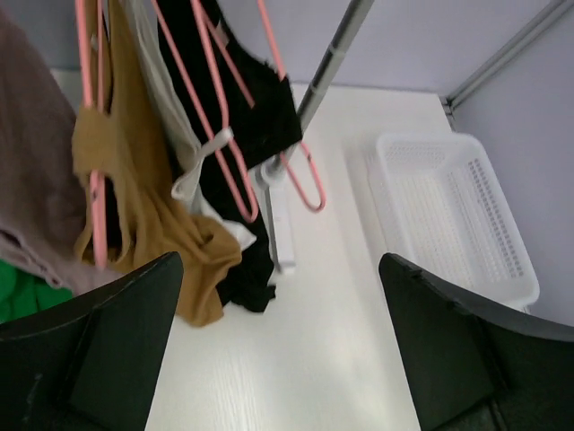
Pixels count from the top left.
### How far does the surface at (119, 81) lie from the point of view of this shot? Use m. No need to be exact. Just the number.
0.33

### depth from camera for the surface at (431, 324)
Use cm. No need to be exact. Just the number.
10

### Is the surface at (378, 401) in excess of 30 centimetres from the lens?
Yes.

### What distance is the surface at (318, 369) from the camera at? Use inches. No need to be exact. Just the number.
22

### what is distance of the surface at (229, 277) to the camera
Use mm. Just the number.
533

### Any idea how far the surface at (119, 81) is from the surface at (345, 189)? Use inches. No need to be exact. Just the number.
18

